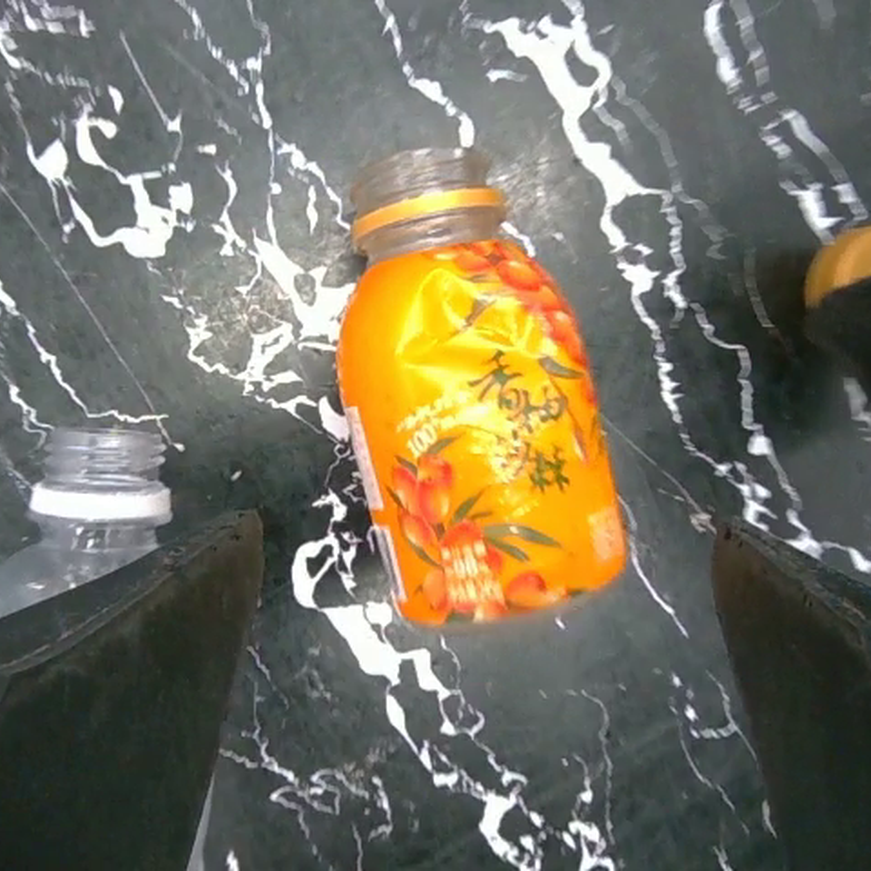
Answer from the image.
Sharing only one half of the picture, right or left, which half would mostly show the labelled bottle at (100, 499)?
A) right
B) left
B)

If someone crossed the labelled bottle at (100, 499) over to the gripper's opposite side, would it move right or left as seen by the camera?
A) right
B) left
A)

